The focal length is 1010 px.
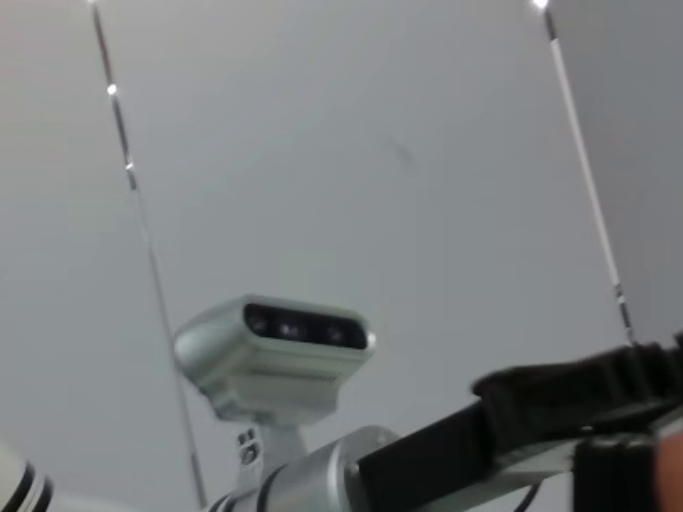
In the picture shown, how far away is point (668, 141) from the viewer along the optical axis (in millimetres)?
850

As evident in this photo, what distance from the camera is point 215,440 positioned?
2.805 ft

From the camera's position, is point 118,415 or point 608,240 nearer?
point 118,415

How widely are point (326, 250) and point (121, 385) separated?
8.39 inches

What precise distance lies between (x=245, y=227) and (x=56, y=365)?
0.652ft

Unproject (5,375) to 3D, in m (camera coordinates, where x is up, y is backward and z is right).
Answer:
(-0.097, -0.814, -0.273)

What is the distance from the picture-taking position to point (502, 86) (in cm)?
95.5

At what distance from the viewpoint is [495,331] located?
92.8 centimetres

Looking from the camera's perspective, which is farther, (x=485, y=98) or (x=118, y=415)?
(x=485, y=98)

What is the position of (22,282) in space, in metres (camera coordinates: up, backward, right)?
(-0.022, -0.828, -0.263)

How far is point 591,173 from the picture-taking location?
0.952m

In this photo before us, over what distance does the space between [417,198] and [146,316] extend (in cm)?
26.5

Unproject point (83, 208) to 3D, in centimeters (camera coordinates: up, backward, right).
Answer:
(4.0, -85.0, -21.8)

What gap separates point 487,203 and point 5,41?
44.4cm

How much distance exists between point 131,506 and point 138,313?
0.161 meters

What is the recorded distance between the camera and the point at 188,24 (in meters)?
0.894

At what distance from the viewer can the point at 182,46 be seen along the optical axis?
0.890m

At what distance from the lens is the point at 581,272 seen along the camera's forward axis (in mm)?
949

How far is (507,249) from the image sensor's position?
93.8cm

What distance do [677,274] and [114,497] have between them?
19.83 inches
